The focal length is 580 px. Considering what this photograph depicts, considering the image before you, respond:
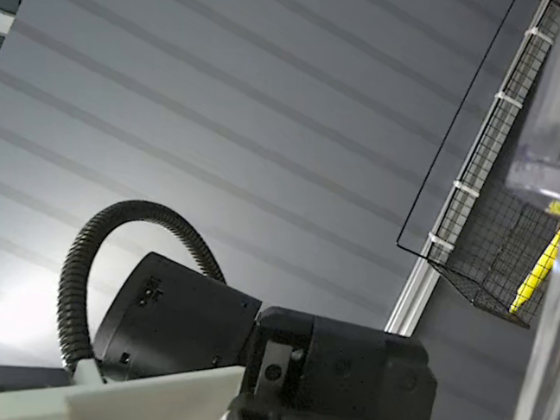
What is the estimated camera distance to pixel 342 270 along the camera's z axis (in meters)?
0.784

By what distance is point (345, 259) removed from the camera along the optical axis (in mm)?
782

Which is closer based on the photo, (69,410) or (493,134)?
(69,410)

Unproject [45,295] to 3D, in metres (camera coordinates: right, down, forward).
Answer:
(-0.261, 0.095, 0.819)

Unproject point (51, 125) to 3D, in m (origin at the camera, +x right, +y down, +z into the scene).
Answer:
(-0.248, -0.094, 0.791)

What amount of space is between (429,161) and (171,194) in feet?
1.063

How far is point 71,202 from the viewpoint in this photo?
0.802m

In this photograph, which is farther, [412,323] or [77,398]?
[412,323]

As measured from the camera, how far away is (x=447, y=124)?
0.745 m

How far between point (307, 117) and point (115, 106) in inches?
8.73

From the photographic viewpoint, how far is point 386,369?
0.681ft

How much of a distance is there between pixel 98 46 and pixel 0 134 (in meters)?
0.144

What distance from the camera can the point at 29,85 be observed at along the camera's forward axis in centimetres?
78.6

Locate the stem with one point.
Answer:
(544, 369)

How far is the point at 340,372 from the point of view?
213mm

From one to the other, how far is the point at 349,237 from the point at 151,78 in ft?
0.980

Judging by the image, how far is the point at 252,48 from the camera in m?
0.760
